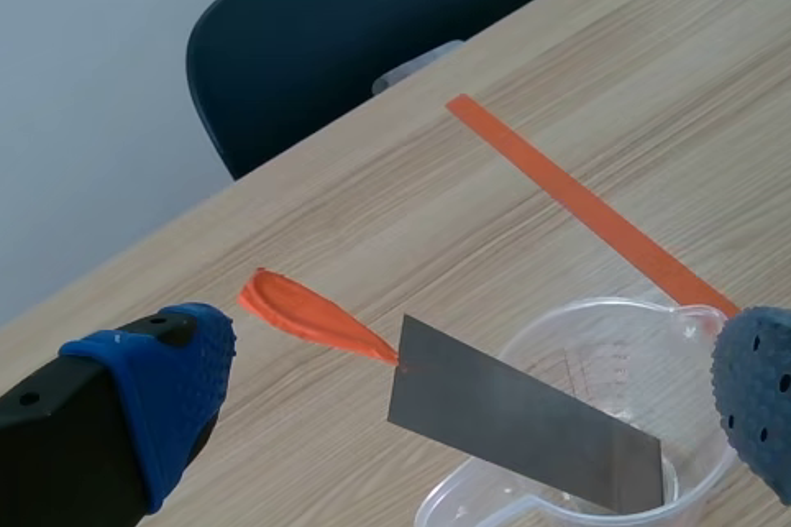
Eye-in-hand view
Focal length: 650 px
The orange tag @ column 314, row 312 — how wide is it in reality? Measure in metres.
0.016
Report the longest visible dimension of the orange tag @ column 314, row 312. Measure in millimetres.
57
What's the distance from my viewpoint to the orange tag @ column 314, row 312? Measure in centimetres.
22.2
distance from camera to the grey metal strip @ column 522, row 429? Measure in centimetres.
25.2
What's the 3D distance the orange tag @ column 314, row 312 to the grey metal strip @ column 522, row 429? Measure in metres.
0.093
